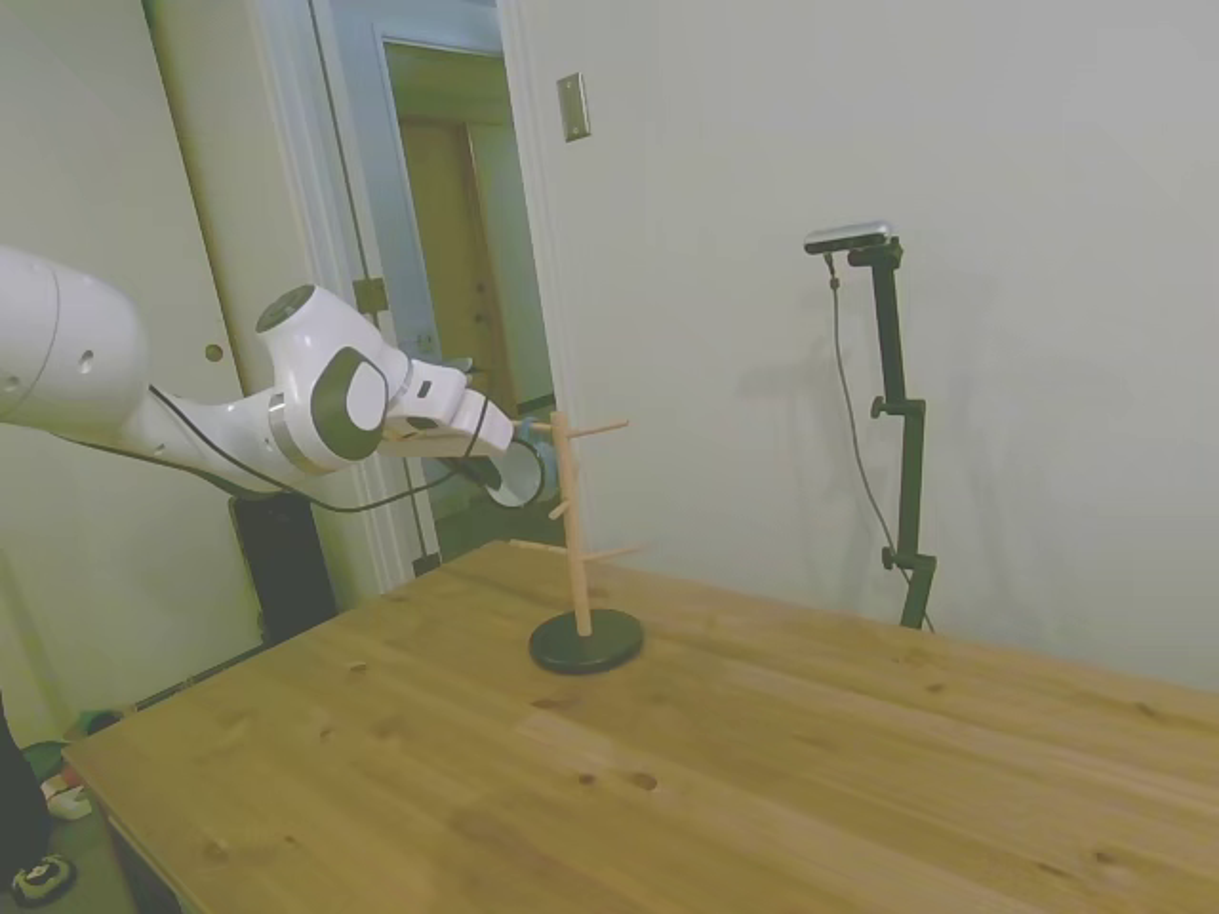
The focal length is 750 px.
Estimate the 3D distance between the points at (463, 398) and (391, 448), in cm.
16.0
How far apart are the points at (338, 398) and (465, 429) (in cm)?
15.1
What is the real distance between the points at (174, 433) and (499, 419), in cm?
30.7
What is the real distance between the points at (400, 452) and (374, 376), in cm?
20.5
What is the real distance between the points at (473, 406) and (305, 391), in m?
0.179
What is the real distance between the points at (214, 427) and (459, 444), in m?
0.245
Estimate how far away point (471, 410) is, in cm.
78.5
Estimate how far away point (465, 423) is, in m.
0.778
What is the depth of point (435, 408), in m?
0.762
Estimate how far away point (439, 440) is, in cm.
83.9
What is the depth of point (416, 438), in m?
0.852
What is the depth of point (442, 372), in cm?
78.4
